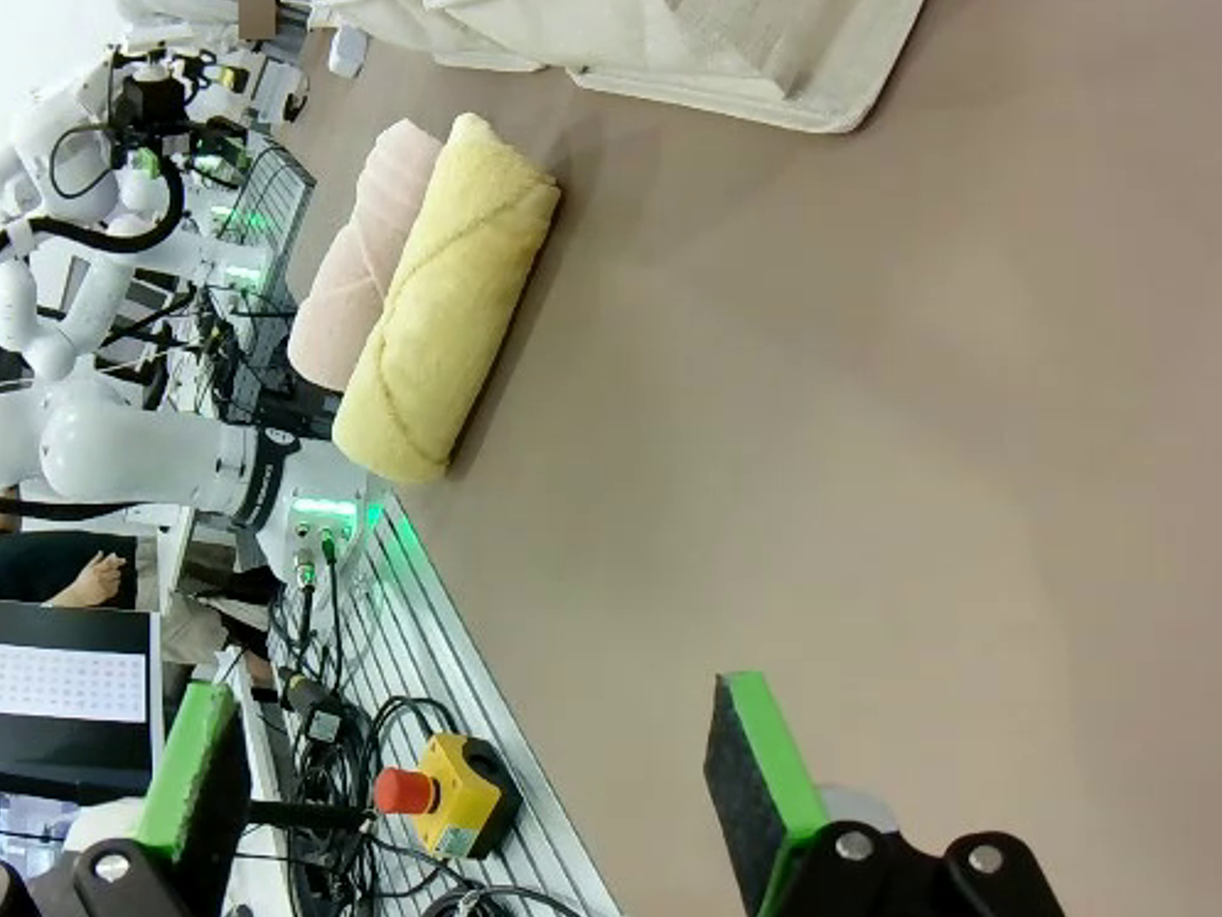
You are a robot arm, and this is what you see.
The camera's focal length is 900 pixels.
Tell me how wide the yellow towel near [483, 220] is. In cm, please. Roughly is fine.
Maybe 7 centimeters.
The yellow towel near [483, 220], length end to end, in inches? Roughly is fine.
About 9 inches.
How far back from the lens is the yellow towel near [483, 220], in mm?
The camera is 501 millimeters from the yellow towel near [483, 220].
